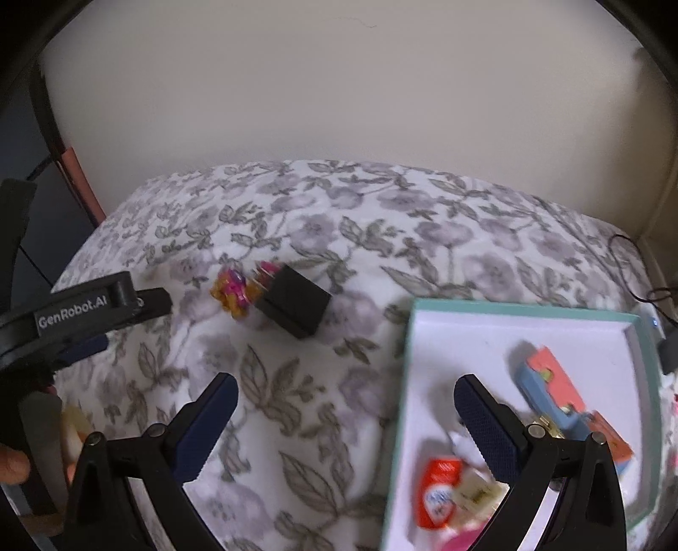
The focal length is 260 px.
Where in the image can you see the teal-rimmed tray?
[636,334]

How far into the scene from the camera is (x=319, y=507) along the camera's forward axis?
0.139m

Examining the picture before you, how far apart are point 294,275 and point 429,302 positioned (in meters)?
0.108

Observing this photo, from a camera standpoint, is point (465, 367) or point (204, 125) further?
point (204, 125)

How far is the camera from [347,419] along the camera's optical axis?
177 millimetres

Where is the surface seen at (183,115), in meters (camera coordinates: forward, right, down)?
(0.417, -0.384, -0.438)

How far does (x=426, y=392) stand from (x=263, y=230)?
0.264 meters

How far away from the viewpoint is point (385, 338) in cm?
21.2

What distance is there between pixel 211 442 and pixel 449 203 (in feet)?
1.142

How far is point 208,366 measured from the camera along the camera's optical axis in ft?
0.694

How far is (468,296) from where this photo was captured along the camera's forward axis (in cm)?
22.2

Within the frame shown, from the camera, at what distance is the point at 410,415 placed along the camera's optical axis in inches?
6.72

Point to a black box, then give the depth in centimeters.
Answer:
(294, 305), 19.9 centimeters

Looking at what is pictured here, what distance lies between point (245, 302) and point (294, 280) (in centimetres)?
6.2

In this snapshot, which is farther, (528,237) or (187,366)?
(528,237)

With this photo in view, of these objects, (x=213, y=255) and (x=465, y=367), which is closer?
(x=465, y=367)

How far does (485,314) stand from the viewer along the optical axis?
0.192 m

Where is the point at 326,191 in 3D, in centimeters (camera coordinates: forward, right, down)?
(35.2, -2.6, -15.3)

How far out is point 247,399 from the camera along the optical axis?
19.2 centimetres
